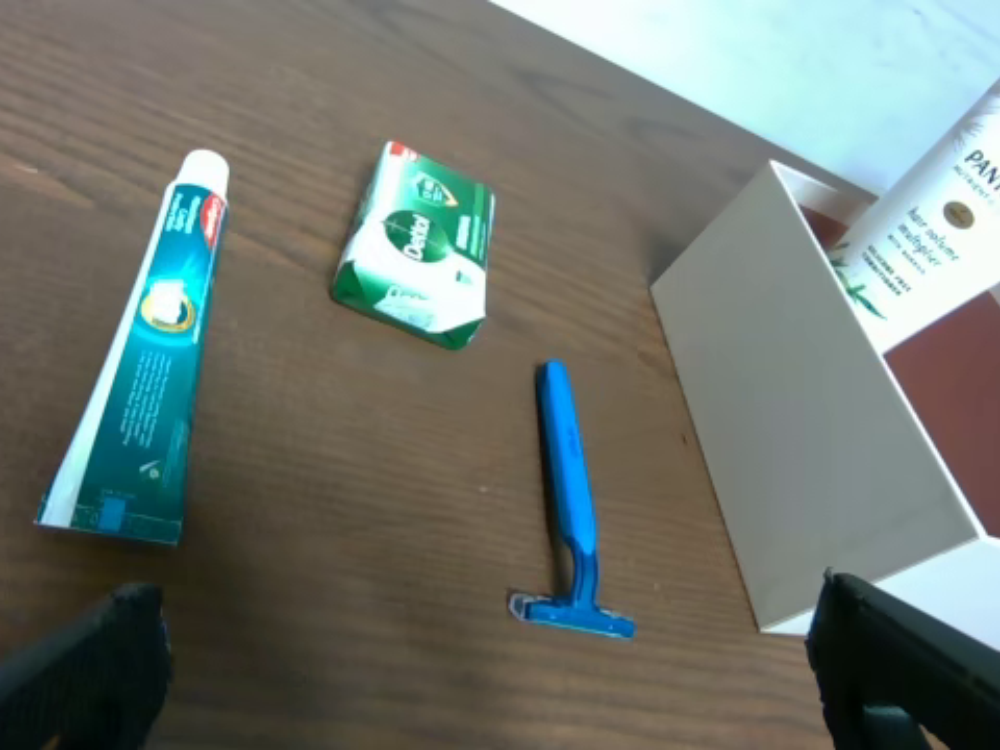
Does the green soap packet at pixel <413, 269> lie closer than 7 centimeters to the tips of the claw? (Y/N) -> N
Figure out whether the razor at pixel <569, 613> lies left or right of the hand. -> right
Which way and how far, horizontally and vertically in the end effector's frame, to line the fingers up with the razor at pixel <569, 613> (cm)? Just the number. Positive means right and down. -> [3.0, 9.2]
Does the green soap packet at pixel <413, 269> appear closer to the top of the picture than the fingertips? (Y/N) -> Y
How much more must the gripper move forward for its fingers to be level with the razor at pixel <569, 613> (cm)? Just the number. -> 9.1
